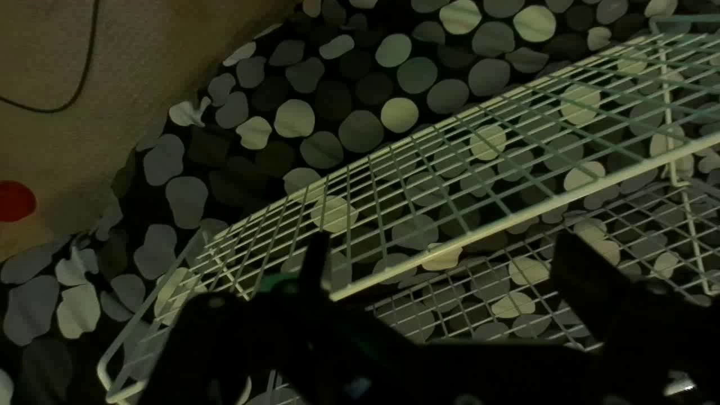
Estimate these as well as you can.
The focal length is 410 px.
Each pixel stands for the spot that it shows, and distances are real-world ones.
Based on this photo, what's the distance between the spot at (503, 19) and the spot at (559, 273)? Tell me briefly.
Looks like 37.0cm.
What's the camera's distance to the spot at (559, 273)? Tell me briefly.
About 15.6cm.
how far between the spot at (562, 244) and the spot at (569, 293)
Tell me briefly.
The distance is about 1.8cm.
Depth estimate for the spot at (562, 244), please. Tell me briefly.
Roughly 15.4cm from the viewpoint.
How do the spot at (664, 313) and the spot at (503, 19) compare, which is closer to the camera? Tell me briefly.
The spot at (664, 313) is closer to the camera.
What's the distance from my viewpoint to the spot at (569, 293)? Tell me briefly.
Roughly 14.8cm.
How far does the spot at (344, 324) lie from the point of view of this shot? Tell me briefly.
I'd estimate 9.3cm.
